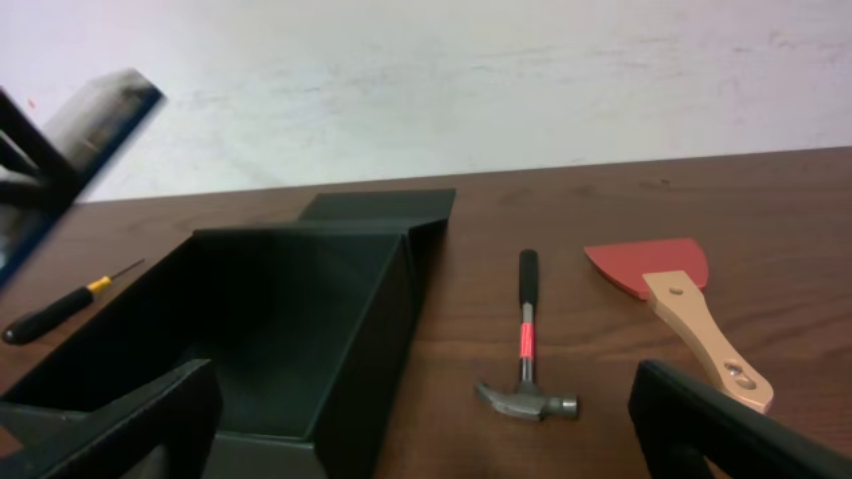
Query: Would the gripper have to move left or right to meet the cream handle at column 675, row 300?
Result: right
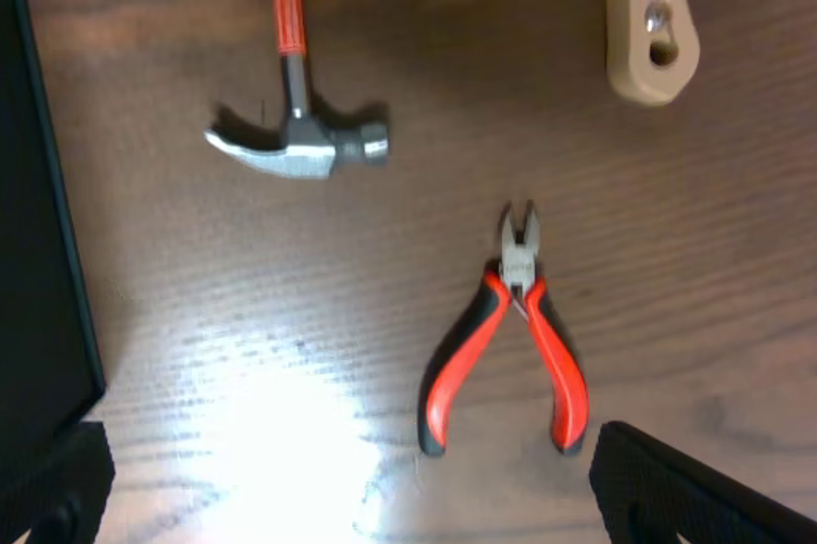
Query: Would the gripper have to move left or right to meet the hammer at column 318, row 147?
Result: left
